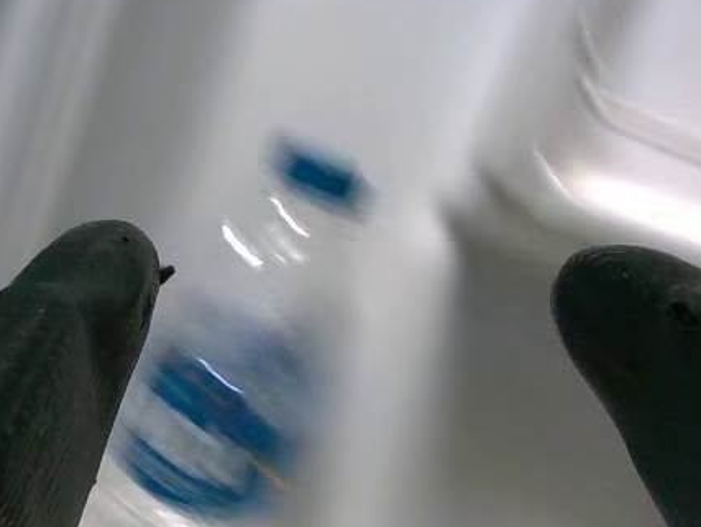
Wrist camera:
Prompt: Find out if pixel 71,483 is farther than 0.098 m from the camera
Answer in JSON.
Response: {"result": false}

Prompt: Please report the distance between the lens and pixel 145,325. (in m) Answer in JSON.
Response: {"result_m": 0.095}

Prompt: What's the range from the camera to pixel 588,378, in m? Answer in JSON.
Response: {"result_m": 0.100}

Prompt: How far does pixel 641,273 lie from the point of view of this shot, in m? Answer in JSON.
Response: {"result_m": 0.086}

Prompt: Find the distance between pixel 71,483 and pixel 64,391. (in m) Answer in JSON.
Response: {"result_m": 0.012}

